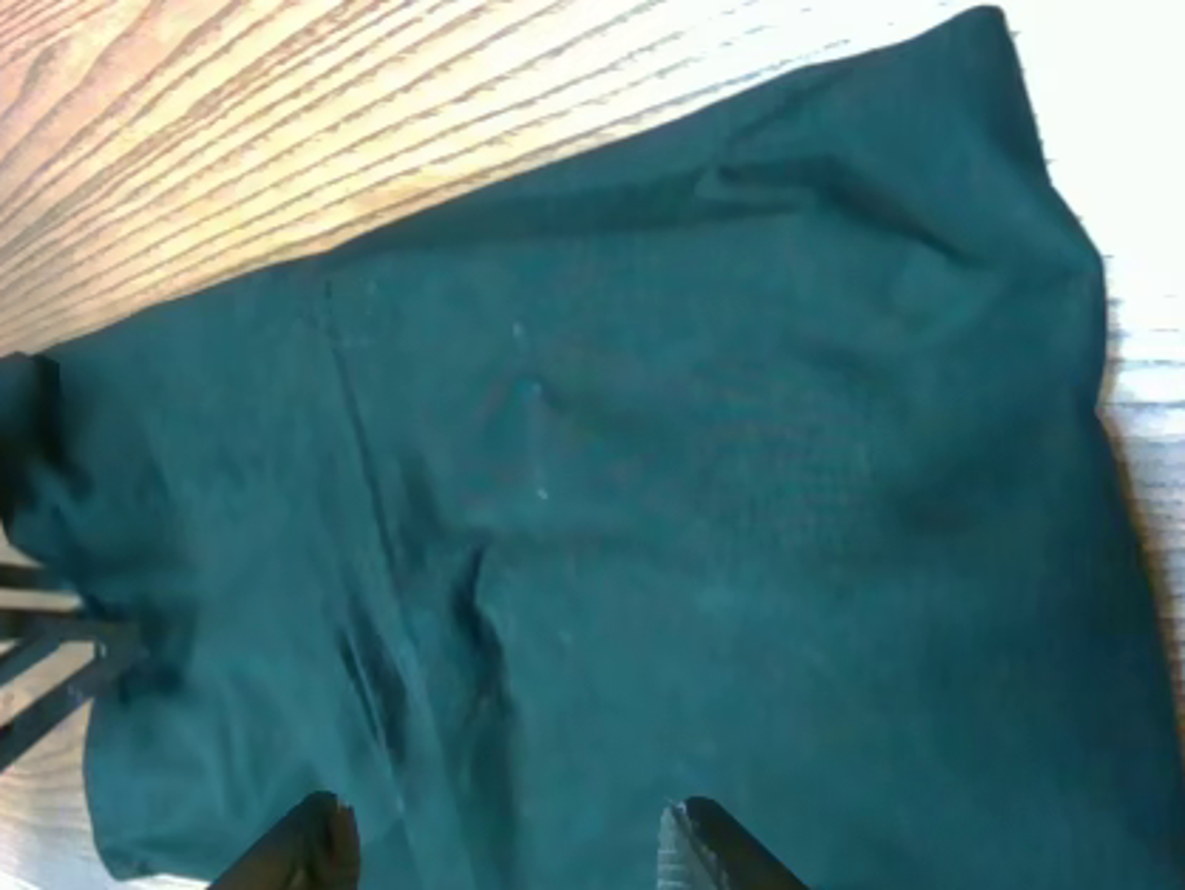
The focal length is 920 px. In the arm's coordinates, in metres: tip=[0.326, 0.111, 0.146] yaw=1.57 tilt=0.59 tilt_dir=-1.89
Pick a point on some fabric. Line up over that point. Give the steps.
Fabric: at (585, 500)
Spot straight below the gripper: (847, 517)
Gap right in the picture ≈ -0.069 m
Gap up in the picture ≈ -0.005 m
Picture right, in the arm's axes = (cos(yaw), sin(yaw)) = (cos(1.57), sin(1.57)) = (0.001, 1.000)
Picture up, in the arm's axes = (-sin(yaw), cos(yaw)) = (-1.000, 0.001)
Move = gap right × picture right + gap up × picture up = -0.069 × (0.001, 1.000) + (-0.005) × (-1.000, 0.001) = (0.005, -0.069) m
New position = tip + move = (0.326, 0.111) + (0.005, -0.069) = (0.331, 0.042) m
Length of the move = √(0.005² + (-0.069)²) = 0.069 m
Lined up to begin with (within 0.02 m)? 0.069 ≥ 0.02, so no
